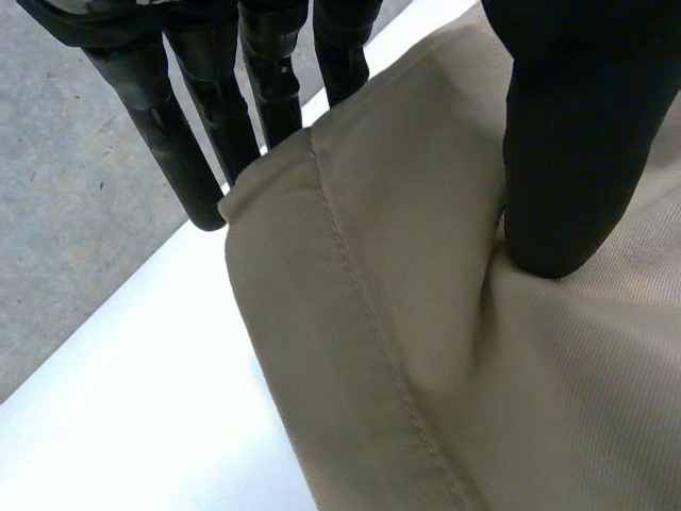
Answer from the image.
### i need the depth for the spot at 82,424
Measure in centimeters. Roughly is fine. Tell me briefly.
From where the picture was taken, the spot at 82,424 is about 36 cm away.

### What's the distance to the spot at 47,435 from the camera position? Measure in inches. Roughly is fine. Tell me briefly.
The distance between the lens and the spot at 47,435 is 15 in.

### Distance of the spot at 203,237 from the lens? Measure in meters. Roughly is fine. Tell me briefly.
From the viewpoint of this photo, the spot at 203,237 is 0.49 m away.

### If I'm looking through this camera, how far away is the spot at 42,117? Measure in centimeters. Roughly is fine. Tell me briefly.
The spot at 42,117 sits 44 cm from the camera.

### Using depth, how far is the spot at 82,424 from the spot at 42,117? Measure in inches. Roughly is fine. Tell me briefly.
From the spot at 82,424 to the spot at 42,117 it is 13 in.

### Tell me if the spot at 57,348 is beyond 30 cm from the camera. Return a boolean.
True

